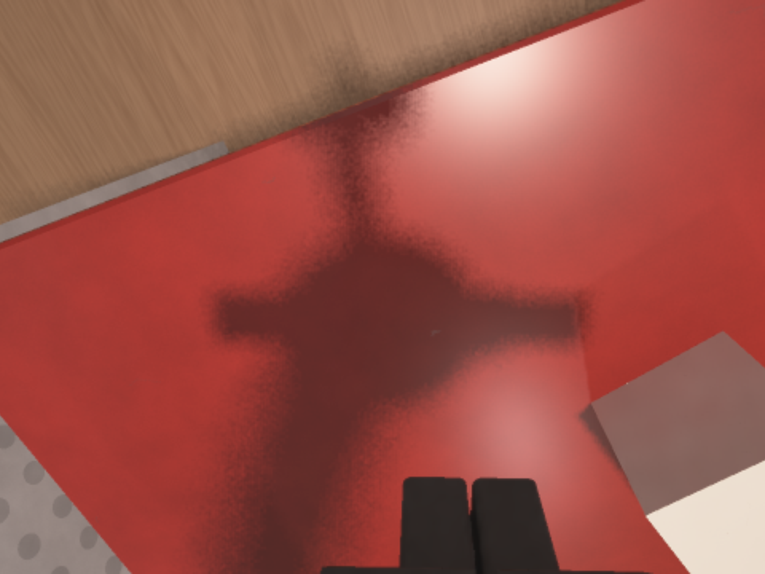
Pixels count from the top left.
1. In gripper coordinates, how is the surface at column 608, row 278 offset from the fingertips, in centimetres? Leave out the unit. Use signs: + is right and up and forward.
6.1, 0.7, 10.1
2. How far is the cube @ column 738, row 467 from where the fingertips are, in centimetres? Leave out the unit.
10.2
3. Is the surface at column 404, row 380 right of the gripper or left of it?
left
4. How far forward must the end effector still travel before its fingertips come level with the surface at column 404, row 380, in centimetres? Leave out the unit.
10.2
